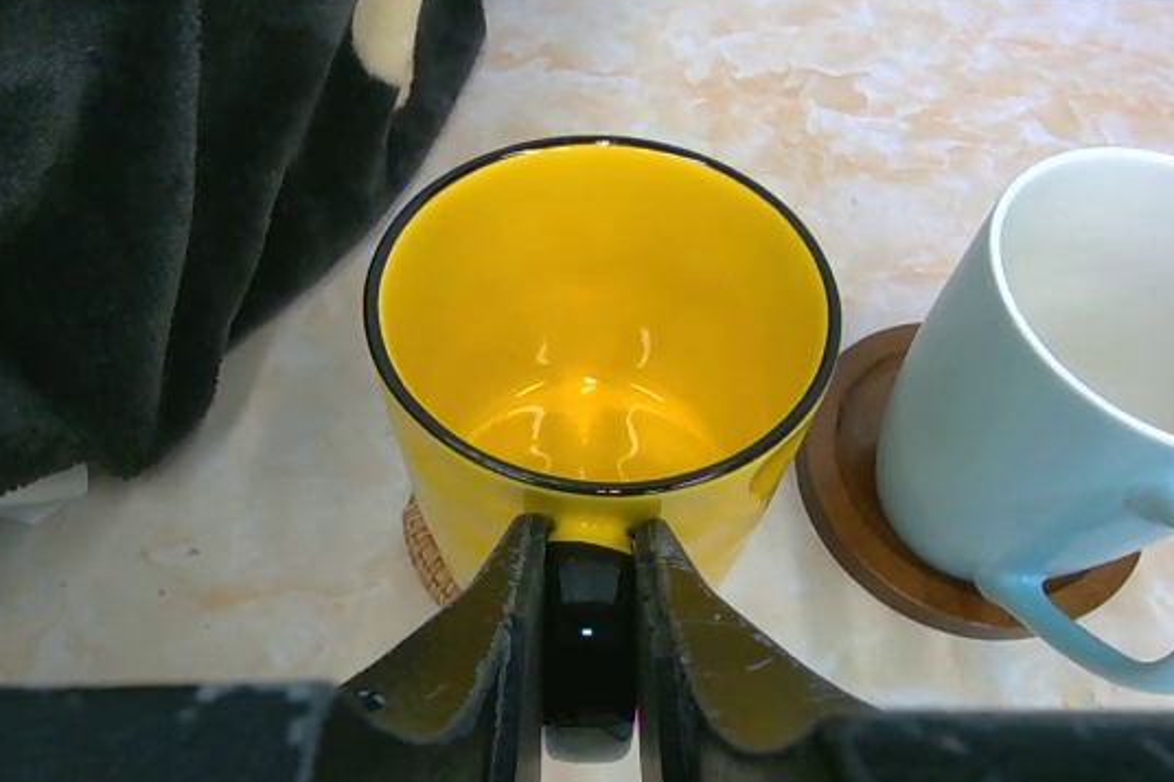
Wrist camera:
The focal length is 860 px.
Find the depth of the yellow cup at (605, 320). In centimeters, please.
20.7 cm from the camera.
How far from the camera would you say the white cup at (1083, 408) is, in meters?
0.163 m.
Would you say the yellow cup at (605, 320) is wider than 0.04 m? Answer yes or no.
Yes.
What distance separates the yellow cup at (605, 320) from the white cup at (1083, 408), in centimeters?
roughly 10.4 cm
